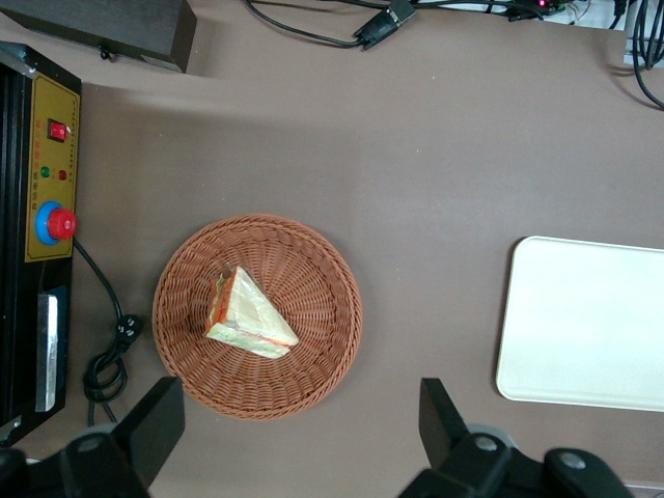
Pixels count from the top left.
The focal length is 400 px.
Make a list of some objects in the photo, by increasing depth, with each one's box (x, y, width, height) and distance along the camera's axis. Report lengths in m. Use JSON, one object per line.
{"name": "black control box", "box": [0, 42, 81, 405], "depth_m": 0.479}
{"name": "sandwich", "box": [206, 266, 93, 93], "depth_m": 0.504}
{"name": "dark gray box", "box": [0, 0, 197, 72], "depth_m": 0.512}
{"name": "black power cable", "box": [74, 239, 68, 187], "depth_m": 0.580}
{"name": "black power cable", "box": [242, 0, 302, 49], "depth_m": 0.581}
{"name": "black cable adapter", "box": [354, 0, 61, 50], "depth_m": 0.582}
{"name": "brown wicker basket", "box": [153, 215, 209, 204], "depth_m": 0.598}
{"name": "white tray", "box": [497, 237, 167, 174], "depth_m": 0.647}

